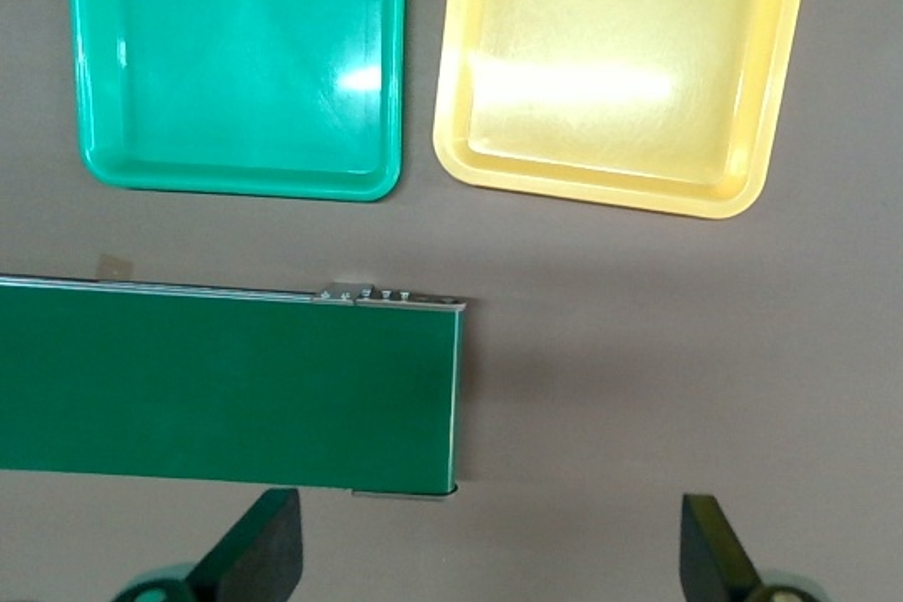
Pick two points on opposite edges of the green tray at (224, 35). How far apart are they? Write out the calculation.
Actual size ≈ 25.1 cm
Edges: (74, 35), (402, 35)
Size in the image = 402 - 74 = 328 px
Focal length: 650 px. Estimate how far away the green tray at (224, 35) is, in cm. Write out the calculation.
Depth = focal length × actual size / size in the image = 650 × 25.1 / 328 = 49.7 cm
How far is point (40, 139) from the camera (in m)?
0.527
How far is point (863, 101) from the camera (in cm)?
53.0
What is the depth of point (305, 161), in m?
0.533
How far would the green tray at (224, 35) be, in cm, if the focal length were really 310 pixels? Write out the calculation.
Depth = focal length × actual size / size in the image = 310 × 25.1 / 328 = 23.7 cm
